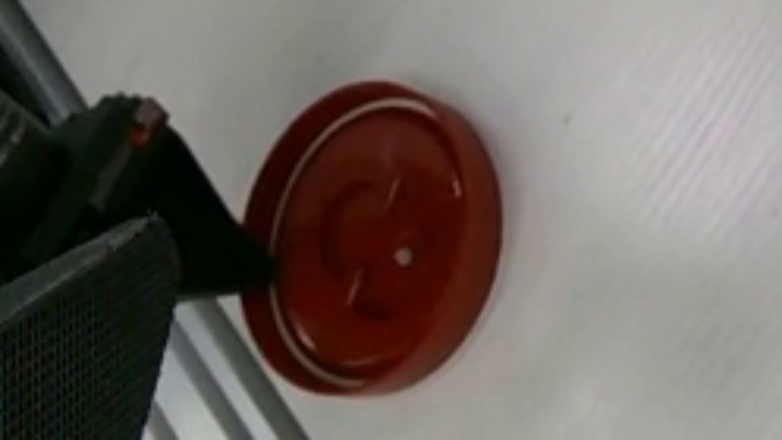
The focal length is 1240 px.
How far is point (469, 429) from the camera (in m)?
0.421
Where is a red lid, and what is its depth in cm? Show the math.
Pixel: (372, 196)
Edge pixels: (367, 390), (379, 82)
Size in the image = √((379 - 367)² + (390 - 82)²) = 308 px
Actual size ≈ 11.5 cm
Distance from the camera = focal length × actual size / size in the image = 1240 × 11.5 / 308 = 46.3 cm
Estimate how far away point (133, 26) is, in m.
0.597
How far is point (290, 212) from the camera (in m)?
0.482
